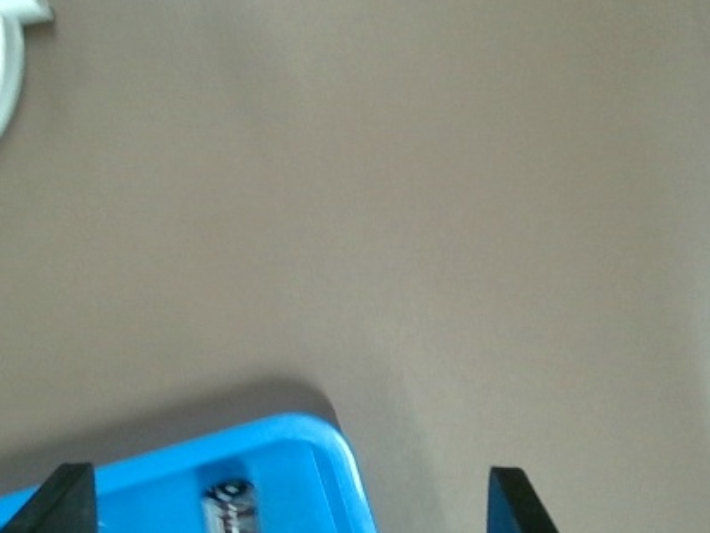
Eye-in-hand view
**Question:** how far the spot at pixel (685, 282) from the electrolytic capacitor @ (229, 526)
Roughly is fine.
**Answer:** That's roughly 12 inches.

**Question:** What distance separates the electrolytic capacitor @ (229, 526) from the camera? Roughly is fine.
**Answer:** The depth is 15 inches.

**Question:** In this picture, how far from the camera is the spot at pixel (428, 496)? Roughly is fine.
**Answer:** Depth: 16 inches.

